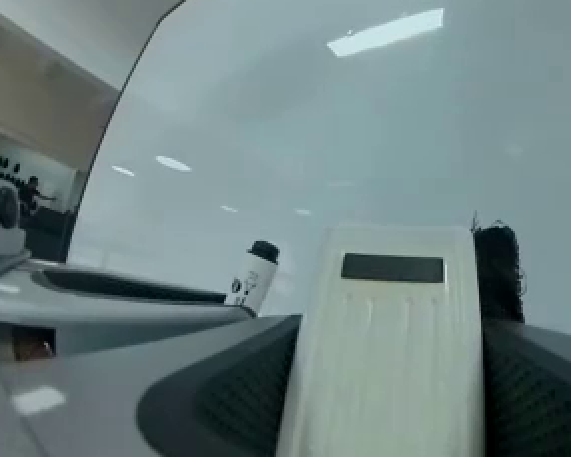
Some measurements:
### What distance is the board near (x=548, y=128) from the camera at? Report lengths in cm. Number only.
10.8

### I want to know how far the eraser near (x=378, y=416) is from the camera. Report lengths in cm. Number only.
7.0

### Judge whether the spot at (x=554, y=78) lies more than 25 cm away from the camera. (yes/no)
No

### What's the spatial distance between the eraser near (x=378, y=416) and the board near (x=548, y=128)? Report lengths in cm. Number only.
15.1

